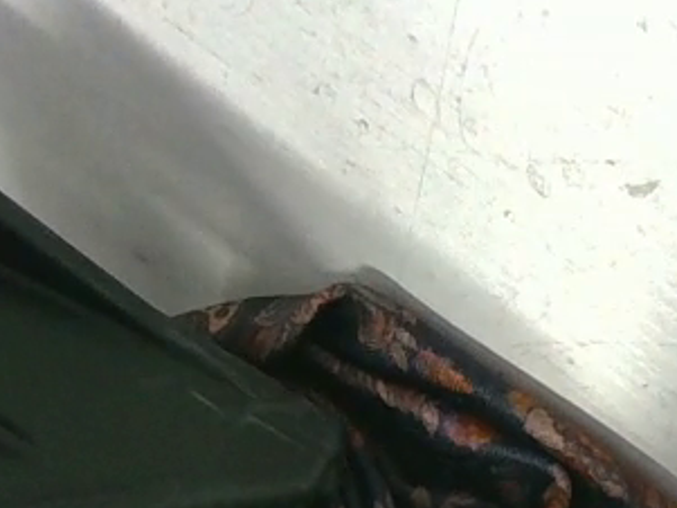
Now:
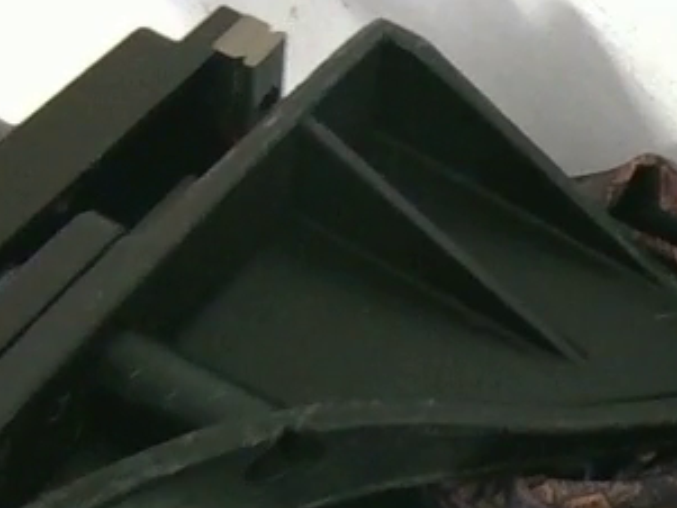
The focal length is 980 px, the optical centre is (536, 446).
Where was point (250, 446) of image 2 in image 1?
moved
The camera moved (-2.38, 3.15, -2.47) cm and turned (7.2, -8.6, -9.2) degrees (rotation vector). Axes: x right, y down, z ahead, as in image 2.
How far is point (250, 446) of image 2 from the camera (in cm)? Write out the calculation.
Same point in image 1: it moved, so can't triangulate
Depth by eye ≈ 10.4 cm
